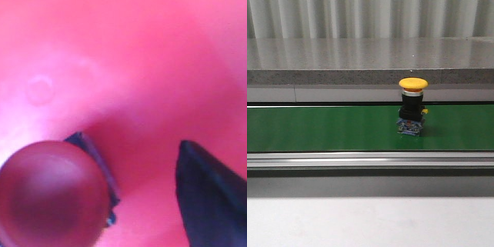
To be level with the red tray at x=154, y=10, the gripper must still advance 10 cm.
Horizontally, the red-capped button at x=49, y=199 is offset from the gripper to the left.
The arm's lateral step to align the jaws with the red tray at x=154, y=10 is 4 cm to the right.
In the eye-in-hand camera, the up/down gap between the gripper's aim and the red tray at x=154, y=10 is 3 cm up.
